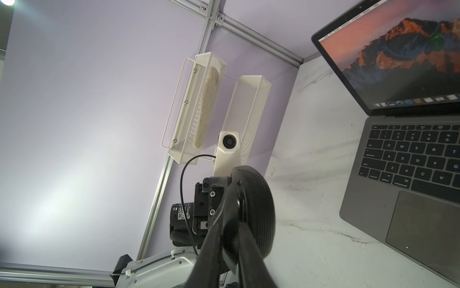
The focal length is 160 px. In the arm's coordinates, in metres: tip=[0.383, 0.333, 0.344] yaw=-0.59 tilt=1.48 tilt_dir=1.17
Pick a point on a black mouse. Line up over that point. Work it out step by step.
Black mouse: at (260, 199)
Going straight down, the gripper lands at: (269, 242)
Gap right in the picture ≈ 0.012 m (measured in the arm's xy plane; from this camera angle, the point appears left of the landing spot)
Gap up in the picture ≈ 0.019 m
Picture right, in the arm's axes = (cos(yaw), sin(yaw)) = (cos(-0.59), sin(-0.59)) = (0.831, -0.556)
Picture up, in the arm's axes = (-sin(yaw), cos(yaw)) = (0.556, 0.831)
Move = gap right · picture right + gap up · picture up = 0.012 · (0.831, -0.556) + 0.019 · (0.556, 0.831) = (0.021, 0.009) m
New position = tip + move = (0.383, 0.333) + (0.021, 0.009) = (0.404, 0.342) m
Distance to move = √(0.021² + 0.009²) = 0.023 m
Lined up already (within 0.02 m)? 0.023 ≥ 0.02, so no
